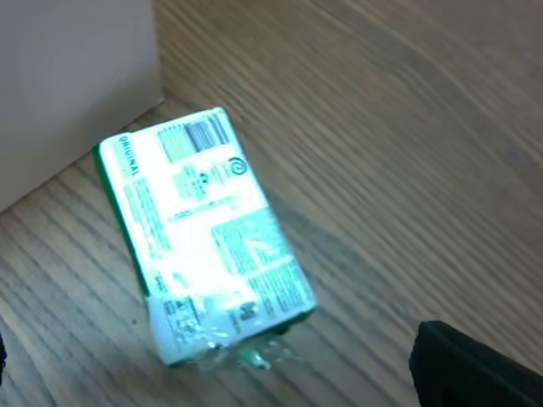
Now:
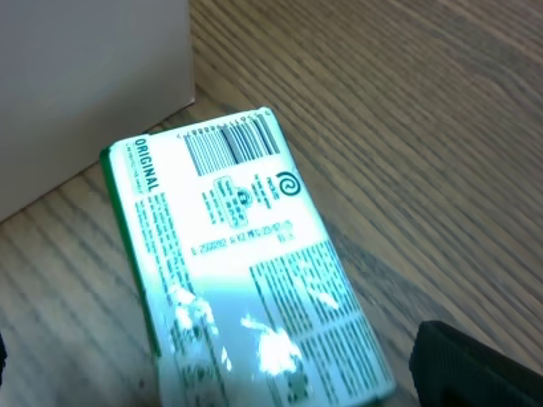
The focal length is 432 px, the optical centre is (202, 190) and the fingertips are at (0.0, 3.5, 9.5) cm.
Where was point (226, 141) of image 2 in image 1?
[189, 135]
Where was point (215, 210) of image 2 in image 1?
[184, 188]
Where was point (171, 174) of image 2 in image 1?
[149, 162]
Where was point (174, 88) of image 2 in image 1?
[147, 93]
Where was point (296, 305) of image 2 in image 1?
[245, 253]
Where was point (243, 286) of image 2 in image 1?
[206, 242]
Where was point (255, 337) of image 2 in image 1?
[217, 276]
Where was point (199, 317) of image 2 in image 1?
[176, 266]
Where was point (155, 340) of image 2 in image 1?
[145, 284]
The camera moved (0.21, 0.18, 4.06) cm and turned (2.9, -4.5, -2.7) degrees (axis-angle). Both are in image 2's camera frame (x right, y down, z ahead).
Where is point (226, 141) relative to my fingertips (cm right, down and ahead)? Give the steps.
Same point in image 1: (189, 135)
Lens distortion: small
With the camera's turn undone = (189, 135) rotated by (-2.9, 4.5, 2.7) degrees = (225, 157)
Shift in y = 157 - 141 = 16 px
Pixels from centre = 157 - 190 = -33 px
Depth = (focal length * move down - pixels from centre * move ahead) / shift = (432 * 0.18 - (-33) * 4.06) / 16 = (77.76 - (-133.98)) / 16 = 211.74 / 16 = 13.2 cm
Right of the camera = (x - centre x) * depth / focal length = (226 - 202) * 13.2 / 432 = 0.7 cm
Down from the camera = (y - centre y) * depth / focal length = (141 - 190) * 13.2 / 432 = -1.5 cm
Offset = (right, down, depth) - fingertips = (0.7, -1.5, 13.2) - (0.0, 3.5, 9.5) = (0.7, -5.0, 3.7) cm
Between the fingers? no
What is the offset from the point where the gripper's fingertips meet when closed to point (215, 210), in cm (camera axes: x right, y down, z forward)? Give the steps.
Same point in image 1: (184, 188)
Lens distortion: small
With the camera's turn undone = (184, 188) rotated by (-2.9, 4.5, 2.7) degrees = (218, 210)
Shift in x = 218 - 215 = 3 px, too small to triangulate
Depth by eye ~ 11.8 cm
Right of the camera = (x - centre x) * depth / focal length = (215 - 202) * 11.8 / 432 = 0.4 cm
Down from the camera = (y - centre y) * depth / focal length = (210 - 190) * 11.8 / 432 = 0.5 cm
Offset = (right, down, depth) - fingertips = (0.4, 0.5, 11.8) - (0.0, 3.5, 9.5) = (0.4, -3.0, 2.3) cm
Between the fingers? no
